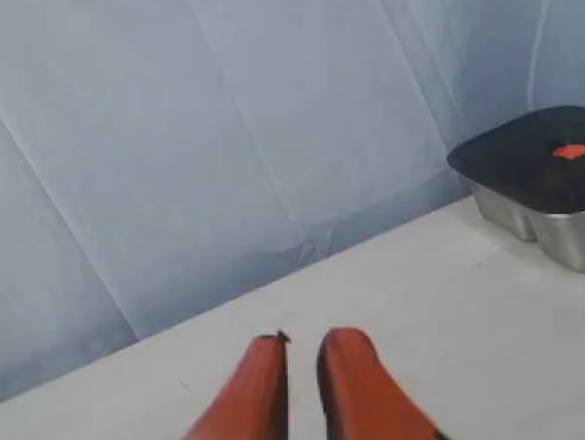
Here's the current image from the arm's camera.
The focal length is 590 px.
What depth would a depth sensor at the camera report for the black lid at pixel (579, 176), in cm?
The distance from the camera to the black lid at pixel (579, 176) is 54 centimetres.
In this image, is pixel (4, 304) over 49 centimetres away from the camera? Write 1 for yes and 0 for no.
1
Would you say pixel (455, 429) sits under 90 centimetres away from the camera? Write 1 for yes and 0 for no.
1
I'd like the distance from the camera to pixel (220, 257). I need it in cm.
Along the camera's viewing axis, pixel (220, 257) is 78 centimetres out.
Now determine: pixel (139, 252) or pixel (545, 175), which is farther from the camera?
Checking pixel (139, 252) against pixel (545, 175), the farther from the camera turns out to be pixel (139, 252).
distance camera pixel (210, 120)
I need it in cm.
The camera depth at pixel (210, 120) is 72 centimetres.
Is distance camera to pixel (438, 244) smaller than 28 centimetres? Write 1 for yes and 0 for no.
0
